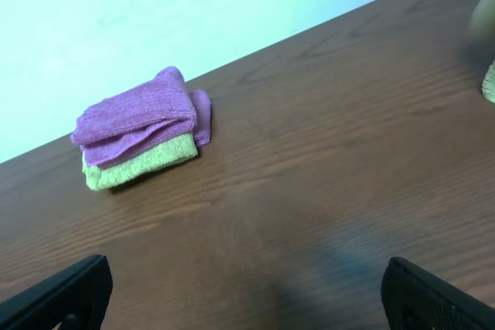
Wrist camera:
Before grasping the purple cloth at (136, 119), does the gripper need to go left? (yes/no) yes
In which direction and by how much should the end effector translate sideways to align with the lime-green microfiber cloth at (177, 150)? 8.4 cm to the left
How much further along its pointing direction must the tool tip go to reach the level of the lime-green microfiber cloth at (177, 150)? 27.6 cm
